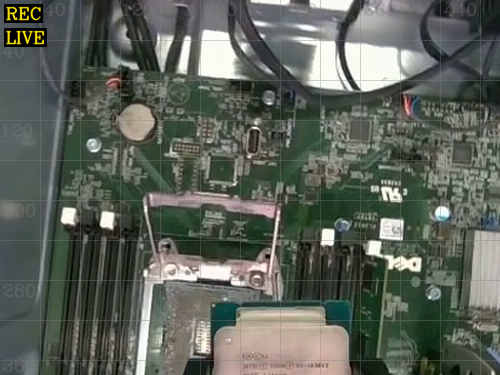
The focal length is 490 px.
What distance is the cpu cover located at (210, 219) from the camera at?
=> approx. 269 mm
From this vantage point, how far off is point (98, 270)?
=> approx. 267 mm
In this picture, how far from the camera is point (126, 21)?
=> approx. 282 mm
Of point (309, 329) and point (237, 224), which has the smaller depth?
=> point (309, 329)
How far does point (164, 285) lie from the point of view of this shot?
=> approx. 265 mm
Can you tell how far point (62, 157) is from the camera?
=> approx. 272 mm
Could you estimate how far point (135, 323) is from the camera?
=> approx. 265 mm
